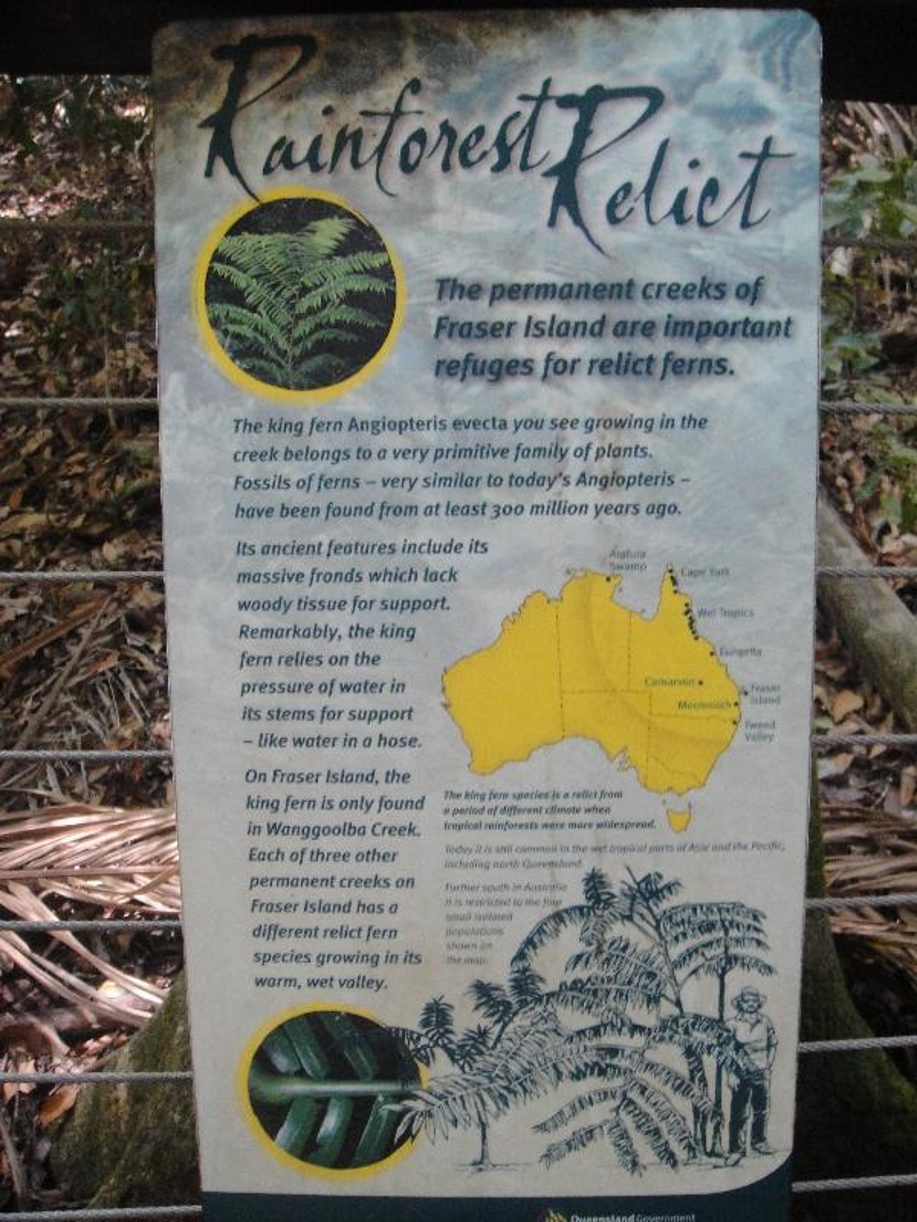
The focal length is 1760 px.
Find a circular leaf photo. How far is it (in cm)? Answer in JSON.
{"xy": [298, 295], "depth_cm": 101.7}
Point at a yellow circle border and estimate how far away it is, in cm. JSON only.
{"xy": [219, 349], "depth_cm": 102.1}
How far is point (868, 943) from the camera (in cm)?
143.8
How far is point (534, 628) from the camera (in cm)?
103.3
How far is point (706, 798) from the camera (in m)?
1.048
